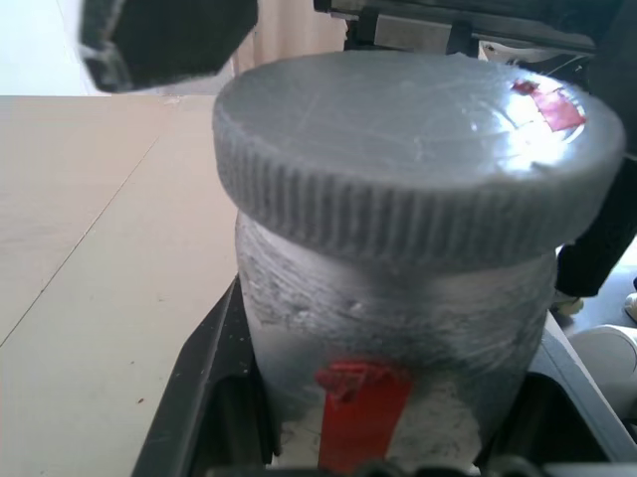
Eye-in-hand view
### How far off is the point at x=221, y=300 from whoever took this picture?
The point at x=221, y=300 sits about 73 mm away.

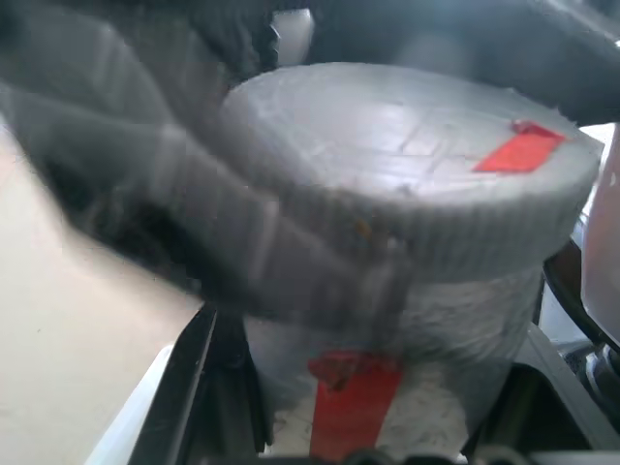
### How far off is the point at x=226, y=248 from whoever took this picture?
The point at x=226, y=248 sits about 61 mm away.

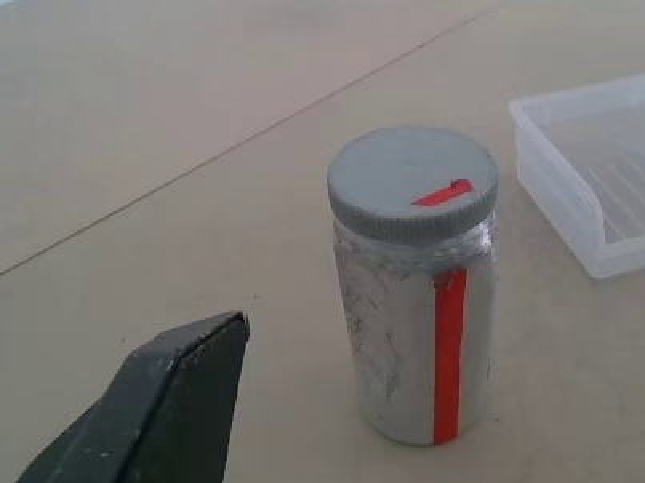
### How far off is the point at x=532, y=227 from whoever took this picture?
The point at x=532, y=227 sits about 305 mm away.

